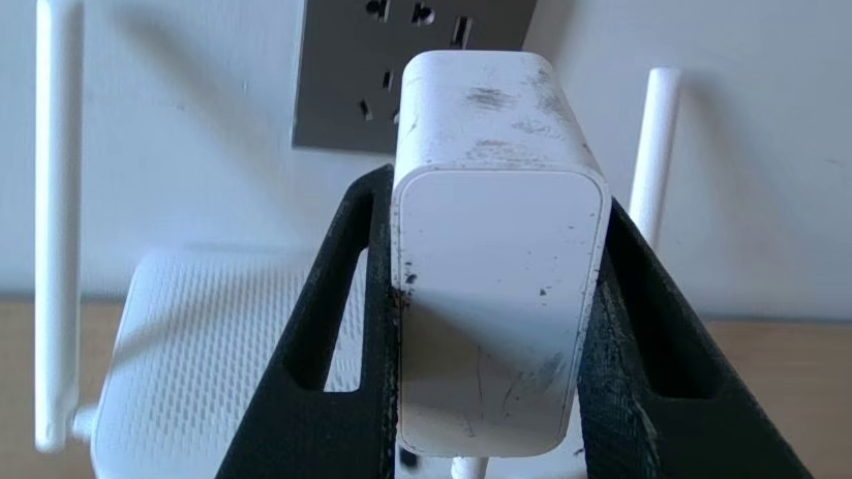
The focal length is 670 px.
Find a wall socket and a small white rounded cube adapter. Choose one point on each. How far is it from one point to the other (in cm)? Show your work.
Wall socket: pixel (403, 2), depth ≈ 25.6 cm
Small white rounded cube adapter: pixel (499, 188), depth ≈ 9.2 cm
Difference in the image plane ≈ 8.1 cm
Depth difference = 25.6 - 9.2 = 16.4 cm
Distance = √(difference in the image plane² + depth difference²) = √(8.1² + 16.4²) = 18.3 cm
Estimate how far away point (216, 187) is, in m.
0.311
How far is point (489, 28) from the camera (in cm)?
27.1
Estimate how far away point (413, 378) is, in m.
0.108
